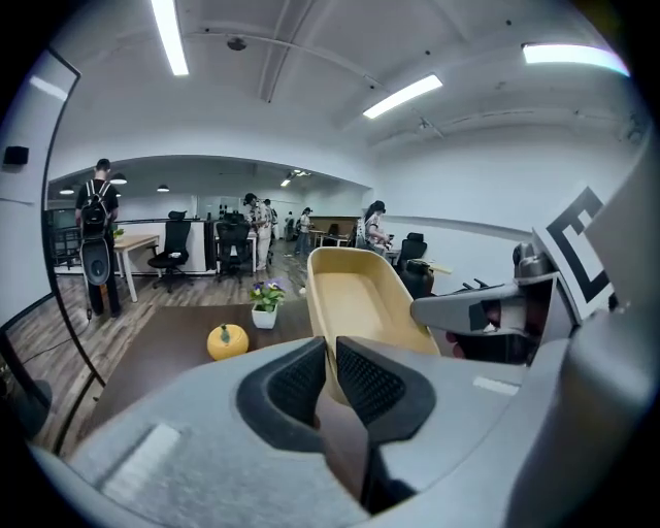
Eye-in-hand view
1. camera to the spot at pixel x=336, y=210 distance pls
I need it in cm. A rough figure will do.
about 533 cm
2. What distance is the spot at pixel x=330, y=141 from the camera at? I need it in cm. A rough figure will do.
about 274 cm
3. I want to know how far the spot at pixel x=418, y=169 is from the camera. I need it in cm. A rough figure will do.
about 253 cm
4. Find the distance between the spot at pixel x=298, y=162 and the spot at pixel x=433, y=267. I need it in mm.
about 2864 mm
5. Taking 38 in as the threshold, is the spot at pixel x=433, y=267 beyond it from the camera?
yes
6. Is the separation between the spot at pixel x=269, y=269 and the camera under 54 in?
no
